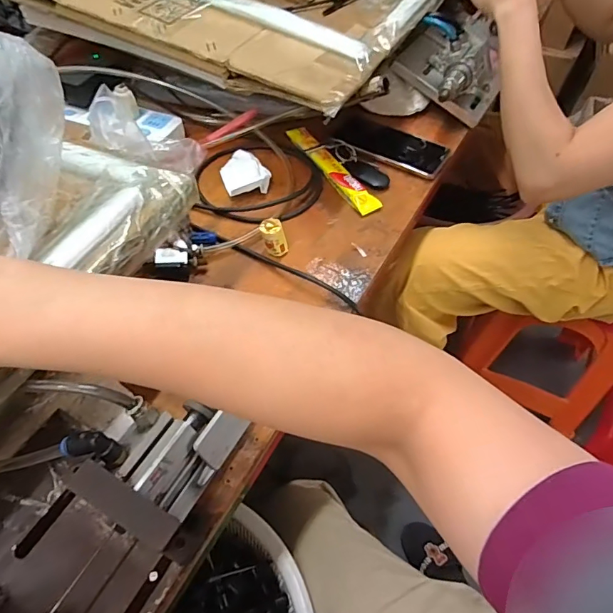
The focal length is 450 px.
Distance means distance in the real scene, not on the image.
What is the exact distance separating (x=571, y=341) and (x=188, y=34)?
1210mm

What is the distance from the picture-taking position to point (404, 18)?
595mm

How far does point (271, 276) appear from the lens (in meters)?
0.50

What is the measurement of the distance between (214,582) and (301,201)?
1.484 ft

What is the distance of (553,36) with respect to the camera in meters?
1.76

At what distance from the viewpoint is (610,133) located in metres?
0.51

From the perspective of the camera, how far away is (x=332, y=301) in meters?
0.49

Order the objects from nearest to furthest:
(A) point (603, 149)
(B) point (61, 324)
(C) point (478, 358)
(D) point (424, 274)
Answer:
(B) point (61, 324)
(A) point (603, 149)
(D) point (424, 274)
(C) point (478, 358)

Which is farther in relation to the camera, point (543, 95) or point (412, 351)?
point (543, 95)

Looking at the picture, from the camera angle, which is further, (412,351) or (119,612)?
(119,612)

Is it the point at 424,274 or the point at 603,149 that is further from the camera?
the point at 424,274

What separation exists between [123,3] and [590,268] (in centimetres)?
76.6

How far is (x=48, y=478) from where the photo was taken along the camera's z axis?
321mm

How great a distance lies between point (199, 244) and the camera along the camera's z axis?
1.670 ft

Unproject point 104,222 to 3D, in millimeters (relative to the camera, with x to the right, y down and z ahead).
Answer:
(-152, -63, 335)

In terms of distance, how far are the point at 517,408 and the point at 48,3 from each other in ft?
2.52

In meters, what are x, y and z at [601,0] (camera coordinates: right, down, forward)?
(0.525, -0.545, 0.795)

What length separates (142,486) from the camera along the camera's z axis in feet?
0.93

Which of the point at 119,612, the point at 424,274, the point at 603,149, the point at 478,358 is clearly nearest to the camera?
the point at 119,612

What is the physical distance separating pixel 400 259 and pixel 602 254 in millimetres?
300

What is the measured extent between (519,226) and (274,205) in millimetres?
386

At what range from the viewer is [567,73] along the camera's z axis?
6.031 ft

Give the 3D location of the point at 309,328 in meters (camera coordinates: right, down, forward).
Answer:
(0.001, 0.010, 0.206)
